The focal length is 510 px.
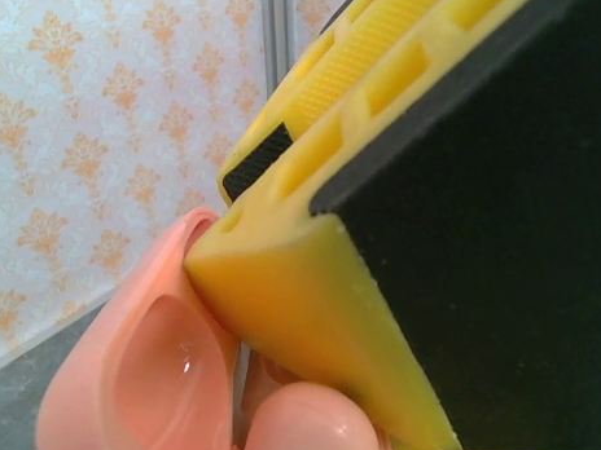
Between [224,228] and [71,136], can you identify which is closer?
[224,228]

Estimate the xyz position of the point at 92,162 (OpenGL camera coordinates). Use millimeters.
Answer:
(-240, 72, -590)

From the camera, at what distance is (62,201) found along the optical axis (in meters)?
0.57

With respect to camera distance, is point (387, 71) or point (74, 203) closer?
point (387, 71)

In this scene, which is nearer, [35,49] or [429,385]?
[429,385]

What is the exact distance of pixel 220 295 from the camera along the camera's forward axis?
66mm

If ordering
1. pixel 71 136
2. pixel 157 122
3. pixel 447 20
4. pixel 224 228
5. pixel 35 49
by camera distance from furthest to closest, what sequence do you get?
pixel 157 122 > pixel 71 136 > pixel 35 49 > pixel 224 228 > pixel 447 20

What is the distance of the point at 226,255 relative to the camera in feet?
0.19

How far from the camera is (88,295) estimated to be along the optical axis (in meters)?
0.63

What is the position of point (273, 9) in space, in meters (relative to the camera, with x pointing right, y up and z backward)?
(-0.039, 0.315, -0.752)

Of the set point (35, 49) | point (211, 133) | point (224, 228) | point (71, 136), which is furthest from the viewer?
point (211, 133)

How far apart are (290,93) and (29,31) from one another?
51.7 centimetres

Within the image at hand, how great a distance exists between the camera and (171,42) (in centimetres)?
64.1

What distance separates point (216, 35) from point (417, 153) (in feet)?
2.37

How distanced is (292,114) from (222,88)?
688 millimetres

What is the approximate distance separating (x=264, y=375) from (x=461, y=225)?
0.05 meters

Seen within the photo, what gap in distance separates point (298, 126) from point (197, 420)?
4.6 centimetres

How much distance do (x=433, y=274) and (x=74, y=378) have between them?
0.04m

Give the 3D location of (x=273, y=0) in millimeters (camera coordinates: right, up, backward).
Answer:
(-38, 326, -745)

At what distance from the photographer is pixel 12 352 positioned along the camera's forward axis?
54.2 cm

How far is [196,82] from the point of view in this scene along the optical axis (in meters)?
0.69

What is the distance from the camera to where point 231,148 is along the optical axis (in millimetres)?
783

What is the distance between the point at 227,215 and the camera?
0.219 feet
